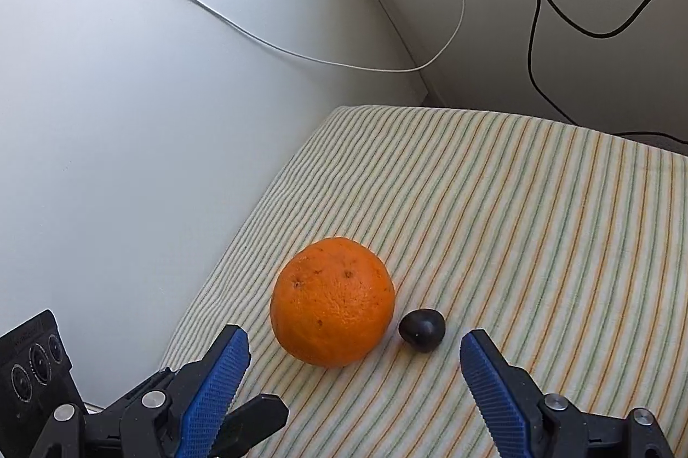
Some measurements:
Tell me the distance between the camera and the small orange at (332, 304). Use cm. Roughly is fine. Say it as you would aloud.

Sixteen centimetres

How much jaw opening does the small orange at (332, 304) require, in cm? Roughly is fine. Say it as you would aloud.

Seven centimetres

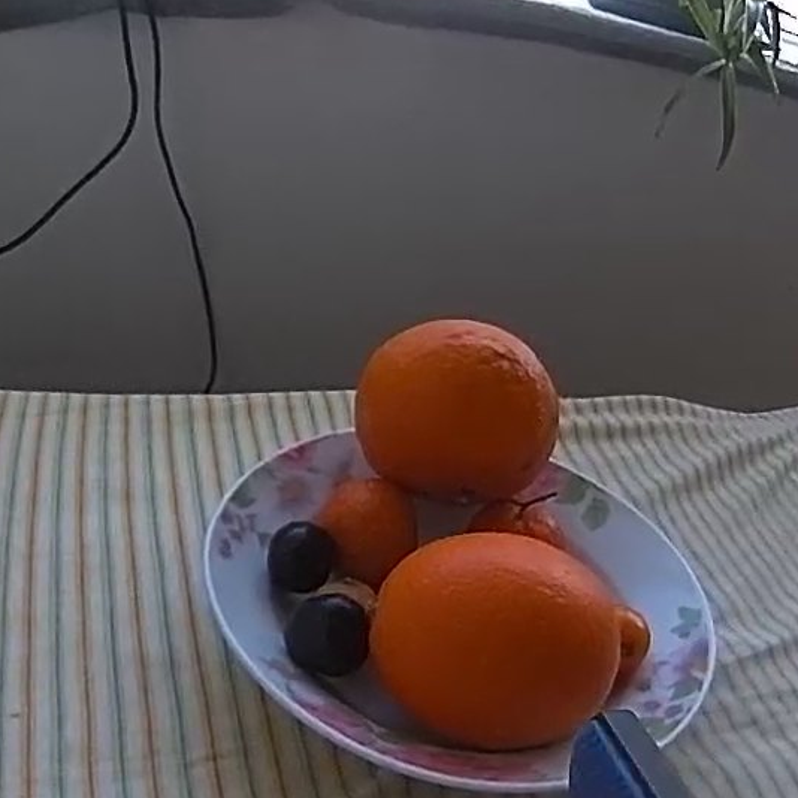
Tell me the distance between the camera and the dimpled large orange at (458, 411). Use cm. Roughly is fine. Say it as you would aloud.

Thirty centimetres

How much jaw opening does the dimpled large orange at (458, 411) require, in cm? Roughly is fine. Say it as you would aloud.

Seven centimetres

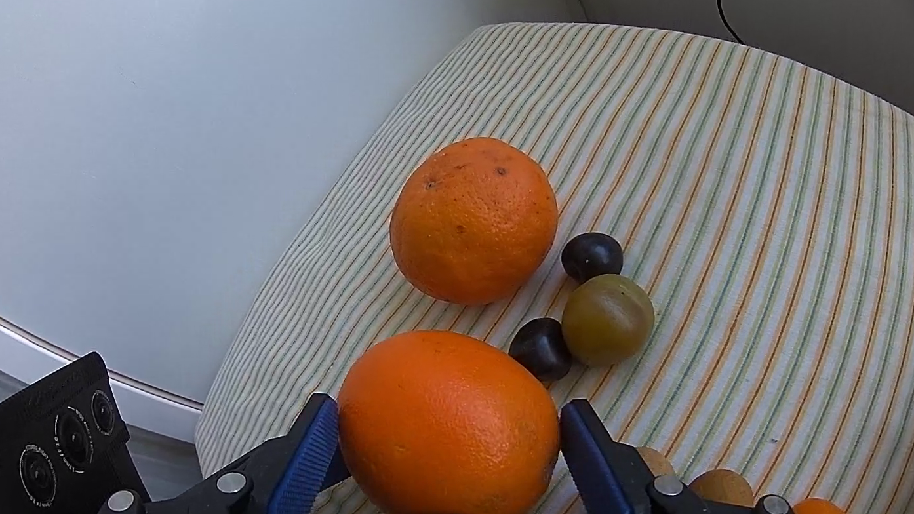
Tell me the distance between the camera and the large orange at (476, 216). Use cm. Roughly is fine. Say it as you would aloud.

Fourteen centimetres

How much jaw opening does the large orange at (476, 216) require, in cm? Roughly is fine. Say it as you would aloud.

Six centimetres

